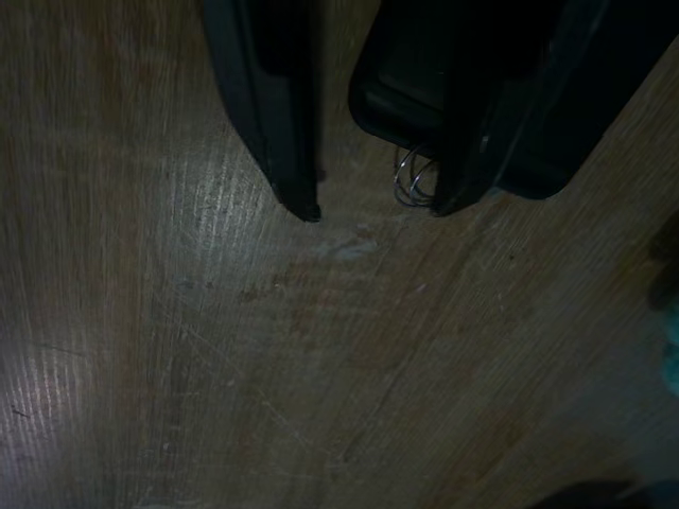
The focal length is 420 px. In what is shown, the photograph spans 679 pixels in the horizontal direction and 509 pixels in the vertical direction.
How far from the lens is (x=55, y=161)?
12.5cm

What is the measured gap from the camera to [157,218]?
14.3 centimetres

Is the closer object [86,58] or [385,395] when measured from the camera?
[86,58]

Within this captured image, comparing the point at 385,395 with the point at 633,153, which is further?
the point at 385,395

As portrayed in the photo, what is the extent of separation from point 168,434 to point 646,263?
248 millimetres

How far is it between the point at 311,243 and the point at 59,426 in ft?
0.52

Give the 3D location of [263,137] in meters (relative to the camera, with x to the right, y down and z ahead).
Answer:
(-0.012, -0.020, 0.067)

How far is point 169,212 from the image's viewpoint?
5.58 inches

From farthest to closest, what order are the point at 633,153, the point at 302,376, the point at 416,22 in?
the point at 302,376
the point at 633,153
the point at 416,22

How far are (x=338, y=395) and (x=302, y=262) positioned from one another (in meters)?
0.09

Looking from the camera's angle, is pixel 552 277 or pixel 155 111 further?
pixel 552 277

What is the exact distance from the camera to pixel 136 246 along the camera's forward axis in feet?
0.49

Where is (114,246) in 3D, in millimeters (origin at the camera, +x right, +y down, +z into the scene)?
(-79, -6, 147)

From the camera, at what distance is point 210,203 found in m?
0.14

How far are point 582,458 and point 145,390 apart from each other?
0.30m

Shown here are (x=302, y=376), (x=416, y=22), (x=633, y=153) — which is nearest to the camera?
(x=416, y=22)

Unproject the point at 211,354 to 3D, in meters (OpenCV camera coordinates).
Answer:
(-0.057, 0.041, 0.188)

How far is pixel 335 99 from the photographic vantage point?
0.12 metres

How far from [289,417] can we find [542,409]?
15.4 centimetres

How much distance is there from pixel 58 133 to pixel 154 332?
0.282 ft

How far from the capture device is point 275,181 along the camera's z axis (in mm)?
77

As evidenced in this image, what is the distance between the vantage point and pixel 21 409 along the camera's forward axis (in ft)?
0.63

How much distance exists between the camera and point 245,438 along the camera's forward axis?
0.755 feet
